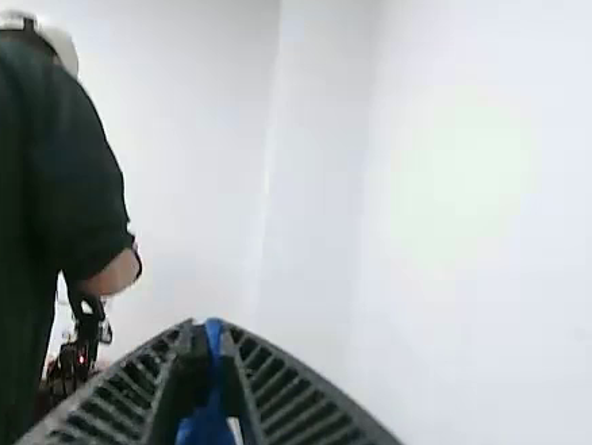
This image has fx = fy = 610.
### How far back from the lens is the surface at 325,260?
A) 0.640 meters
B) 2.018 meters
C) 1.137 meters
C

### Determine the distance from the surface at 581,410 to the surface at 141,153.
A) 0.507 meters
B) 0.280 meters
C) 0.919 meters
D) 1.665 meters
C

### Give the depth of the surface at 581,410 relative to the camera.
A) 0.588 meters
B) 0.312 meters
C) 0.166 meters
A

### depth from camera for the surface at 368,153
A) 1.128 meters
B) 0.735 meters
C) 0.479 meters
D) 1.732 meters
A

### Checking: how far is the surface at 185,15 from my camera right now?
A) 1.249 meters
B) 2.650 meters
A

